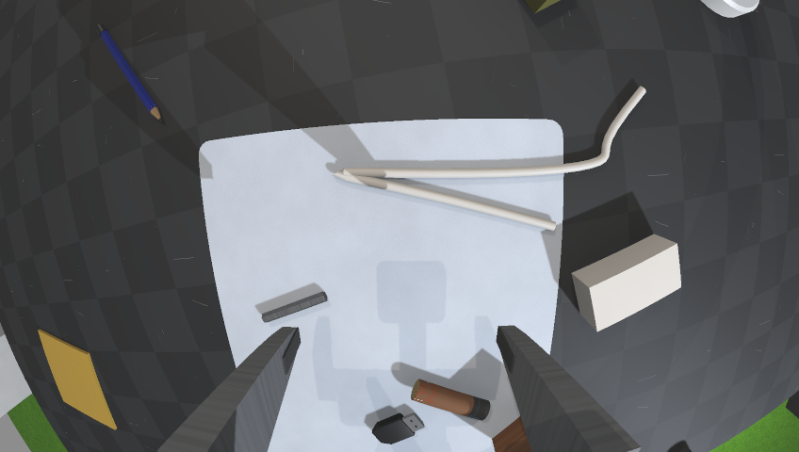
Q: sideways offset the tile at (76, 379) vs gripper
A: Roughly 329 mm to the left for the tile at (76, 379).
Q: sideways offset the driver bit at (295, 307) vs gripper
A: Roughly 60 mm to the left for the driver bit at (295, 307).
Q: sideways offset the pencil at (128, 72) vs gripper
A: Roughly 177 mm to the left for the pencil at (128, 72).
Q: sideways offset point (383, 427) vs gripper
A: Roughly 10 mm to the left for point (383, 427).
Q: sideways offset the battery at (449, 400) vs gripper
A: Roughly 31 mm to the right for the battery at (449, 400).
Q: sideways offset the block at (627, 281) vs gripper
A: Roughly 127 mm to the right for the block at (627, 281).
